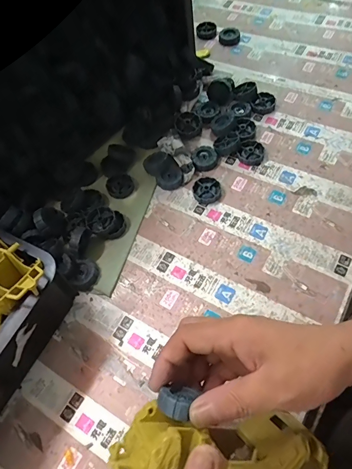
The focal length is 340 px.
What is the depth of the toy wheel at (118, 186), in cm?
49.2
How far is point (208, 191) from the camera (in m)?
0.467
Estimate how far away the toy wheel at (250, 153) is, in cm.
49.5
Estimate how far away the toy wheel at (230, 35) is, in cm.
63.1
